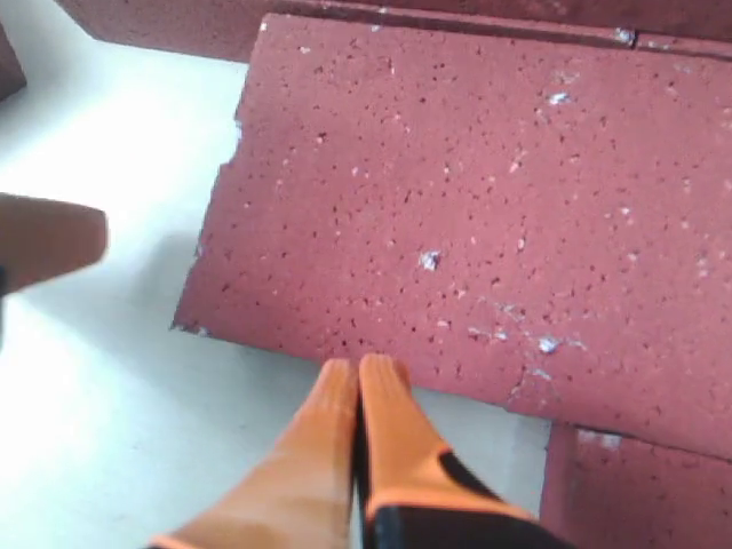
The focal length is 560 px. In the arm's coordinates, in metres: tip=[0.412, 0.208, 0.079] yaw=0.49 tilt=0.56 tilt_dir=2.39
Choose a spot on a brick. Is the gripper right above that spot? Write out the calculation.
Brick: pixel (563, 170)
Where the gripper would land: (392, 383)
Offset right in the image ≈ 0.052 m
Offset up in the image ≈ 0.066 m
Image right, in the arm's axes = (cos(yaw), sin(yaw)) = (cos(0.49), sin(0.49)) = (0.882, 0.471)
Image up, in the arm's axes = (-sin(yaw), cos(yaw)) = (-0.471, 0.882)
Move = offset right * image right + offset up * image up = 0.052 * (0.882, 0.471) + 0.066 * (-0.471, 0.882) = (0.015, 0.083) m
Target = tip + move = (0.412, 0.208) + (0.015, 0.083) = (0.427, 0.291) m
Length of the move = sqrt(0.015^2 + 0.083^2) = 0.084 m
Lined up (within 0.02 m)? 0.084 >= 0.02, so no
